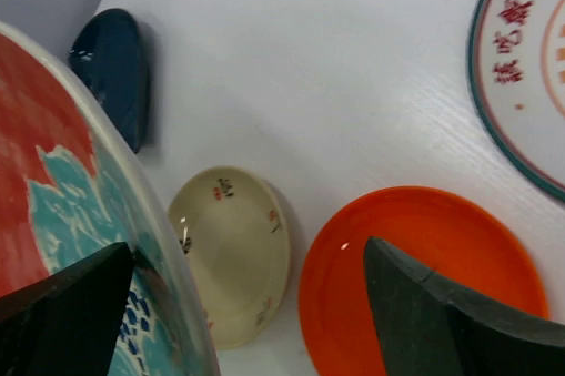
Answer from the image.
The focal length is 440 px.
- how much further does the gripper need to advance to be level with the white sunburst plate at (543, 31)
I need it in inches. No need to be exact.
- Close to 6 inches.
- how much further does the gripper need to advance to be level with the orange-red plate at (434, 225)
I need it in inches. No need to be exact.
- Close to 3 inches.
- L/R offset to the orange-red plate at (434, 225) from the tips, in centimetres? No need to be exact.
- About 11 centimetres right.
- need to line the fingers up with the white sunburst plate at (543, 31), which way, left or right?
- The white sunburst plate at (543, 31)? right.
